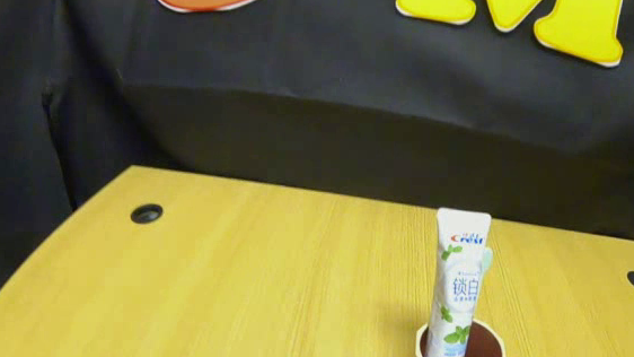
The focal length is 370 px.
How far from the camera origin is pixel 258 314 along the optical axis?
0.348m

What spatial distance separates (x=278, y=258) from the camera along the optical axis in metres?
0.432

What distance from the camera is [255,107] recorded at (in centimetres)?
53.3

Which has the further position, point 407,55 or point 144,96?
point 144,96

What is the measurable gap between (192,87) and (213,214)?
0.741 feet

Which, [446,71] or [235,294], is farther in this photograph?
[446,71]

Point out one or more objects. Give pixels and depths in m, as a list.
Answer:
- worktop (199,292): 0.372 m
- toothpaste (459,292): 0.194 m

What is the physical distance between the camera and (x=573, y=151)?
43.9 centimetres

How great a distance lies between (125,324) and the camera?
0.319 metres

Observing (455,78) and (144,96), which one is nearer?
(455,78)

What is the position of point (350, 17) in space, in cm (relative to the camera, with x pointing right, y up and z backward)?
(3.1, 25.6, -46.0)

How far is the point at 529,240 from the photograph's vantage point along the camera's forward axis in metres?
0.482

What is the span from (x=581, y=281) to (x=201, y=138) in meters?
0.640

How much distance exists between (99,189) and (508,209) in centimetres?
77.7

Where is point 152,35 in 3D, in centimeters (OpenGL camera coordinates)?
(-28.7, 27.4, -51.7)

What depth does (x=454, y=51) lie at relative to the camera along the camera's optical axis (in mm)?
440

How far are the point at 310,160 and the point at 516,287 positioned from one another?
361 mm

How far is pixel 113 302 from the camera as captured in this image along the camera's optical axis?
0.345 meters
